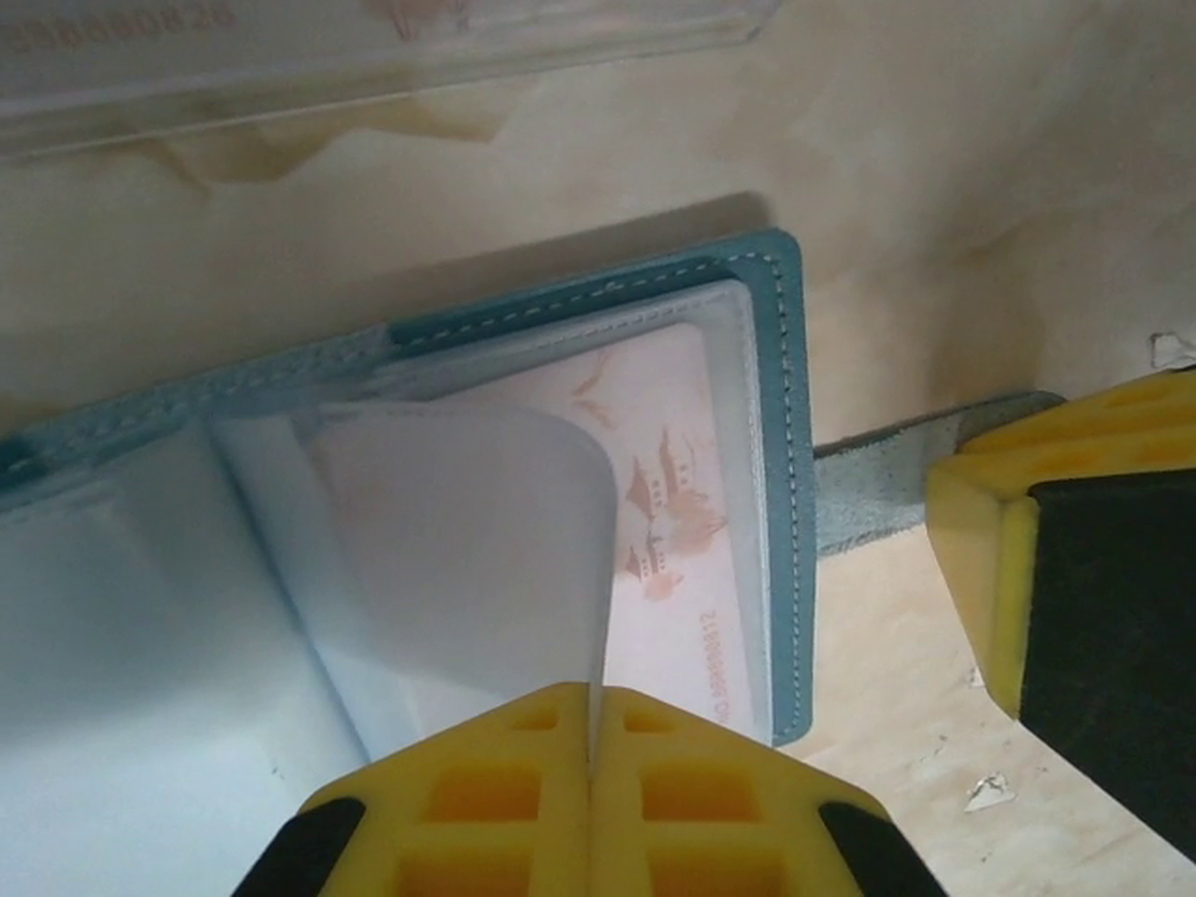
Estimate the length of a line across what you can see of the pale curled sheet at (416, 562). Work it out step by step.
Actual size: about 5.0 cm
Endpoints: (291, 592), (615, 516)
Size in pixels = sqrt((615 - 291)^2 + (592 - 516)^2) = 333 px
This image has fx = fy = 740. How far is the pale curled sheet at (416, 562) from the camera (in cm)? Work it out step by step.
Depth = focal length * actual size / size in pixels = 740 * 5.0 / 333 = 11.1 cm
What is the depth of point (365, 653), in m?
0.114
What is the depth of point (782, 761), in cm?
7.1
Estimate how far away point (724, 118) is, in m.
0.100
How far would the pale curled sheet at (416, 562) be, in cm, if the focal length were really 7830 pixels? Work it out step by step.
Depth = focal length * actual size / size in pixels = 7830 * 5.0 / 333 = 117.6 cm
